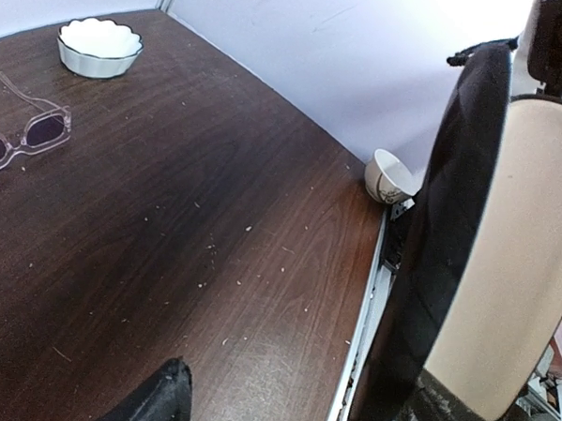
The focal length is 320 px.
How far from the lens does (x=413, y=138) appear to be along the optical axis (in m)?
0.652

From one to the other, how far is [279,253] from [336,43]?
486 mm

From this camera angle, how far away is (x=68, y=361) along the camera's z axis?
0.633 ft

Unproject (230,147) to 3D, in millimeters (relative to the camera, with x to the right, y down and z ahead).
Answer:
(-75, -93, 458)

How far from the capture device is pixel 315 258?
41.4 centimetres

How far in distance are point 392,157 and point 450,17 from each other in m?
0.324

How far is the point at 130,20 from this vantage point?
1.760 ft

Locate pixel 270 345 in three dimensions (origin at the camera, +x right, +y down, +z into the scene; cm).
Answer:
(-1.1, 13.7, 30.2)

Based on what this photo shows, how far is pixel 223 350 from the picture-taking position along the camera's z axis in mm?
273

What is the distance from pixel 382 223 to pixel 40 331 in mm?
536

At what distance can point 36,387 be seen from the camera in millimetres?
165

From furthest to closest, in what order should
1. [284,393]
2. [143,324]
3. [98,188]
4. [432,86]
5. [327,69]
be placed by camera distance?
[327,69] → [432,86] → [98,188] → [284,393] → [143,324]

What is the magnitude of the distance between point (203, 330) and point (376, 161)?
42.5 cm

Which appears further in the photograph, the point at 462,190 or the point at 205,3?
the point at 205,3

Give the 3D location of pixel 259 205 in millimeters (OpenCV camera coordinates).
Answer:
(-28, -6, 417)

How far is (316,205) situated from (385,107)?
322mm

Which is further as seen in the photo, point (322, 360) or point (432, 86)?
point (432, 86)

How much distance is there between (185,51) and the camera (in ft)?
1.858

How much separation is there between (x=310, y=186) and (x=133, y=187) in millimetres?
277

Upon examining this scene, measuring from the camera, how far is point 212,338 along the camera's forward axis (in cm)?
27.6

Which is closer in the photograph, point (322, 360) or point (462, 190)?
point (462, 190)

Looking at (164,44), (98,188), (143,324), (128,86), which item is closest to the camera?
(143,324)

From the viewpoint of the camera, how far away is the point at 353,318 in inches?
15.06
